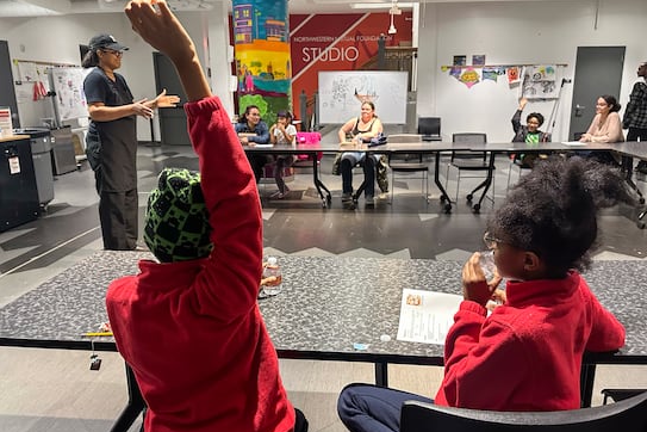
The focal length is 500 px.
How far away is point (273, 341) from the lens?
132 centimetres

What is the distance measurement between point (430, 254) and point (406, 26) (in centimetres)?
924

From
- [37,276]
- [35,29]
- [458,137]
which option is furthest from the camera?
[35,29]

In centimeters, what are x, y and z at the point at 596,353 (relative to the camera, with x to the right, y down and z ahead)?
(69, 35, 123)

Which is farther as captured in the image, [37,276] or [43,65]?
[43,65]

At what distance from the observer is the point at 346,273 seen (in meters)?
1.82

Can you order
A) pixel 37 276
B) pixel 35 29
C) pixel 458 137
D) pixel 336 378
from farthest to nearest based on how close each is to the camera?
1. pixel 35 29
2. pixel 458 137
3. pixel 37 276
4. pixel 336 378

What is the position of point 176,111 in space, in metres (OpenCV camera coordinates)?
(-3.46, -2.47, 11.89)

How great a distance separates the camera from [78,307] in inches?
61.5

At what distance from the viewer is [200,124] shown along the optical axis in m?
0.88

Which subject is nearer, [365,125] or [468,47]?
[365,125]

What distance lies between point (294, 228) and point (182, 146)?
7533 mm

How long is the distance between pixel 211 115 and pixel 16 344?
3.10 feet

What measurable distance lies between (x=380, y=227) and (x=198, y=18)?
308 inches

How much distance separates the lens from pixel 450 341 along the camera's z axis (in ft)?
3.60

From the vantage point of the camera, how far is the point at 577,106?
385 inches

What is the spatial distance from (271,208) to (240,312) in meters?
5.23

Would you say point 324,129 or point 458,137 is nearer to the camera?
point 458,137

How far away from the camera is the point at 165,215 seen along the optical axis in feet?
2.96

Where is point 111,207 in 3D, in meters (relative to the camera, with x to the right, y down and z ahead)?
(-1.56, -0.07, 3.70)

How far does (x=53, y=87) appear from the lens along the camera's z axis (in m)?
9.10

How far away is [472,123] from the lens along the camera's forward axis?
1013cm

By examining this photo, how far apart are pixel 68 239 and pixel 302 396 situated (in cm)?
352
